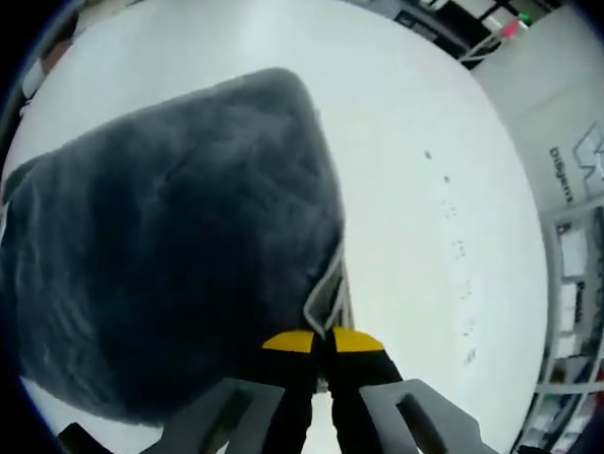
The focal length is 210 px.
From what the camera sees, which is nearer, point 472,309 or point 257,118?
point 257,118

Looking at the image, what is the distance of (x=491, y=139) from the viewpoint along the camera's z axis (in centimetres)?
29.9

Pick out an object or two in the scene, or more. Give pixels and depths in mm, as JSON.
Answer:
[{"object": "table", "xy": [435, 179], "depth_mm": 184}]

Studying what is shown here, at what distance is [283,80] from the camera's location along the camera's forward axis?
159mm

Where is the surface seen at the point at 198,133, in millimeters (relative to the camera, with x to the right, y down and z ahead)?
(-72, -64, 128)

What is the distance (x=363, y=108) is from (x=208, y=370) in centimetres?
23.8

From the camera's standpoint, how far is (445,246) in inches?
6.55

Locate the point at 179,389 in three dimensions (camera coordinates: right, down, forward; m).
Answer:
(-0.077, 0.097, 0.087)

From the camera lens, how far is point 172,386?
3.39 inches

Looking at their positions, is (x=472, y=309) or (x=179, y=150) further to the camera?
(x=472, y=309)

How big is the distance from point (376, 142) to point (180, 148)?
0.508 ft

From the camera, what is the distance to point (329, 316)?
0.109 metres

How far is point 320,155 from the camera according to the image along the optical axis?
5.86 inches

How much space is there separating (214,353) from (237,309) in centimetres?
3.1

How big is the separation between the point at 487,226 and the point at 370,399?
0.895 feet

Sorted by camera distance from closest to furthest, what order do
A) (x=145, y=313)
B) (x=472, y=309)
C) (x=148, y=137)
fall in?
(x=145, y=313) → (x=148, y=137) → (x=472, y=309)

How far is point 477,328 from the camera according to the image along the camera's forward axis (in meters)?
0.161

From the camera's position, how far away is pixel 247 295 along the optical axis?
113 mm
